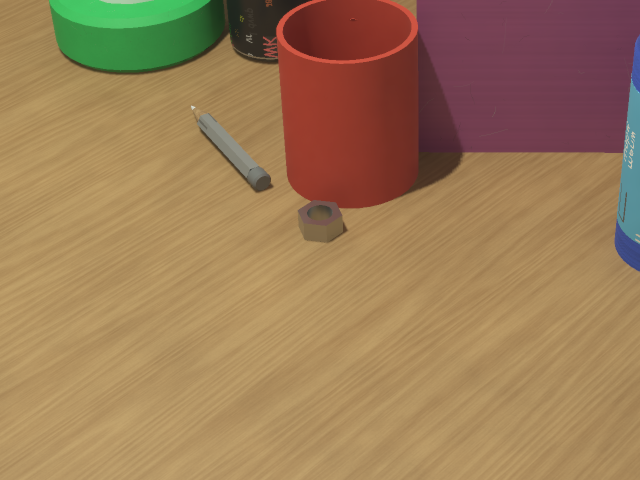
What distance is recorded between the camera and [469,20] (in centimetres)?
66.2

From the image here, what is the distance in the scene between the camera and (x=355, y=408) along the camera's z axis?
56.3cm

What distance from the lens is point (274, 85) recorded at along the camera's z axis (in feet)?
2.528

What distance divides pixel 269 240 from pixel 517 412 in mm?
160

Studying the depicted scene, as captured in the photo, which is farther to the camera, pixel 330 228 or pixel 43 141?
pixel 43 141

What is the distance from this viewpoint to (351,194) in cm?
66.9

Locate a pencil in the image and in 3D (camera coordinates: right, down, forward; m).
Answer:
(232, 150), at (-0.045, -0.046, 0.703)

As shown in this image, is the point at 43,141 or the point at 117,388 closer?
the point at 117,388

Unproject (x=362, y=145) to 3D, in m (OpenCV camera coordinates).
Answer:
(0.020, -0.045, 0.652)

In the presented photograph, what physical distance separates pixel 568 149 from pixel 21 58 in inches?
12.90

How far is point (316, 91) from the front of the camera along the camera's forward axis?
2.090ft

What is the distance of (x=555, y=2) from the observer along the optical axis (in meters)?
0.652

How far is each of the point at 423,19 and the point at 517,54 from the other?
0.050m

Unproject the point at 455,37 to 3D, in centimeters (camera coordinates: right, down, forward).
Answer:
(6.6, -9.9, 66.8)

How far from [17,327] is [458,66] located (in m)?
0.248

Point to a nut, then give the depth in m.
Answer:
(320, 221), 0.649 m

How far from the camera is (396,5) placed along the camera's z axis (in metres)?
0.666

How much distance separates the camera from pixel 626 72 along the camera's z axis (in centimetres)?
67.3

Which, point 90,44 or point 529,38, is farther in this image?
point 90,44
